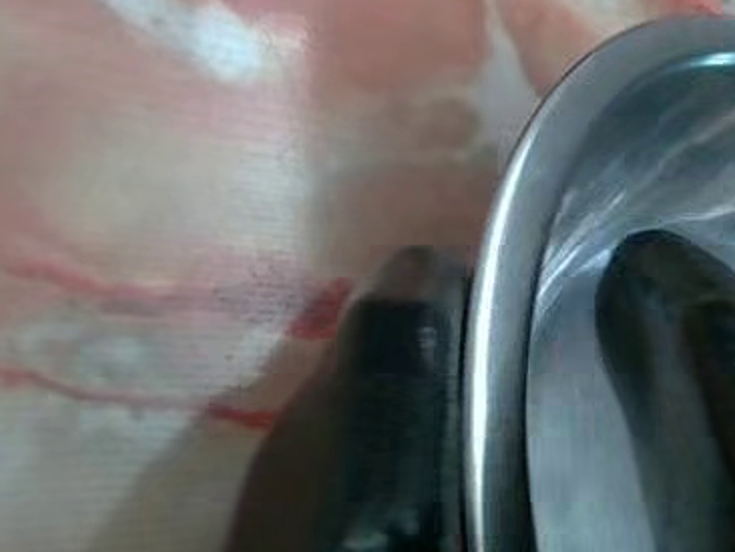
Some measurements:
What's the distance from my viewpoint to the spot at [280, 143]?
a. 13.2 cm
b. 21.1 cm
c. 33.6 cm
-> a
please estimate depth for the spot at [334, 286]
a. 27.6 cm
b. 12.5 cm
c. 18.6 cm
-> b
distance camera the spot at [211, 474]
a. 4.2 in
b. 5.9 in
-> a
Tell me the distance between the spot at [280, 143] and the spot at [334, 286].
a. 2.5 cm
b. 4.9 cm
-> a
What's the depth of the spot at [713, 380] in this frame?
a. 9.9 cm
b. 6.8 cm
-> b
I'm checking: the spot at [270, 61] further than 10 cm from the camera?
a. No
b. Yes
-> b
